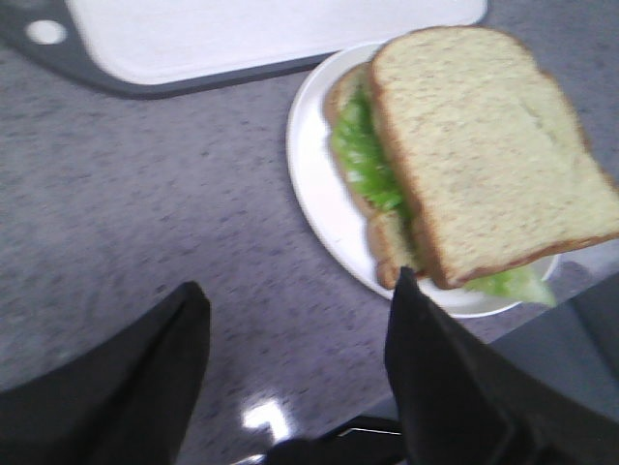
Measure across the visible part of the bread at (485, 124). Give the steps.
Physical span ≈ 13.8 cm
Opposite edges: (452, 27), (532, 261)
Span in pixels = √((532 − 452)² + (261 − 27)²) = 247 px
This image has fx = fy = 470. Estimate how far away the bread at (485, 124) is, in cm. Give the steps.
Depth = focal length × physical span ÷ span in pixels = 470 × 13.8 ÷ 247 = 26.3 cm
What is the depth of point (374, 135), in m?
0.273
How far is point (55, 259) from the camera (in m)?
0.229
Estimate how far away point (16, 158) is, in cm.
23.9
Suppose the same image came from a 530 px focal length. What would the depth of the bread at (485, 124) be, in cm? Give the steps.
Depth = focal length × physical span ÷ span in pixels = 530 × 13.8 ÷ 247 = 29.6 cm
